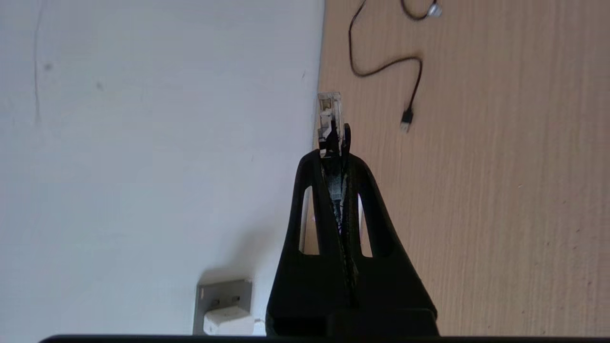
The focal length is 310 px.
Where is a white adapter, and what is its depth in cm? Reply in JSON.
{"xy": [228, 320], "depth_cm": 41.3}
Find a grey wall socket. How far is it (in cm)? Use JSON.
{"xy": [221, 293], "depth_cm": 44.7}
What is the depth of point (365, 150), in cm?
46.2
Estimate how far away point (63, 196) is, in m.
0.34
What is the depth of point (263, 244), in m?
0.50
